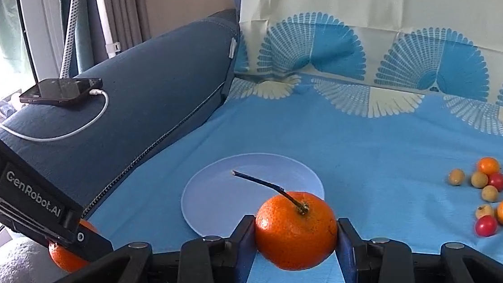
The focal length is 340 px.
Is the orange fruit near (296, 241) less than 0.07 meters wide?
Answer: Yes
With the camera as the reference point, is the blue cloth near (382, 151) closer or farther than the red tomato near (487, 225)?
Answer: Farther
Would a robot that picked up the red tomato near (487, 225) and carried it to the orange fruit near (296, 241) need to move it farther from the camera or closer to the camera?
Answer: Closer
The small yellow-brown fruit near (457, 176) doesn't move. Which way, right or left, does the orange fruit near (296, 241) need to travel in the image to reach it?
Answer: Right
Which direction, right or left, would a robot push the blue cloth near (382, 151) to get it to the orange fruit near (296, 241)?
Answer: Left
On screen, must the orange fruit near (296, 241) move down or up to reach the blue cloth near (382, 151)?
Answer: Up
